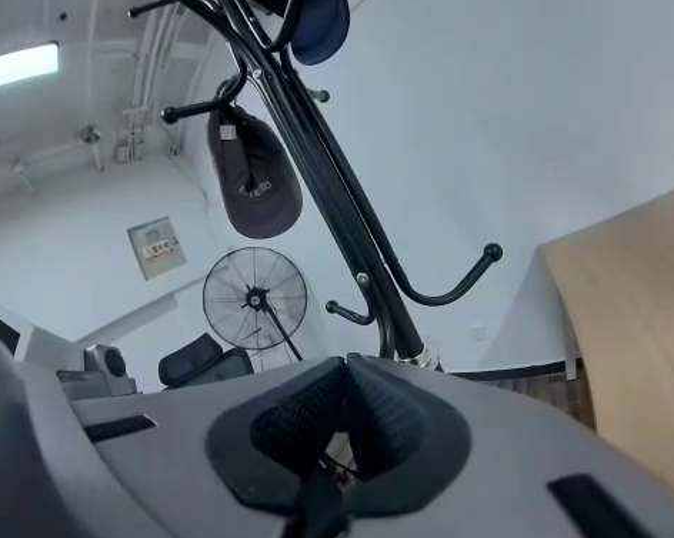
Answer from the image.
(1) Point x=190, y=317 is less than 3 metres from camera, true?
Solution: yes
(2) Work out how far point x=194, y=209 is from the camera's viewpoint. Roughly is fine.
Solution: approx. 2.21 metres
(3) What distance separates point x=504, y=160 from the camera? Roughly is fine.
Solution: approx. 0.66 metres
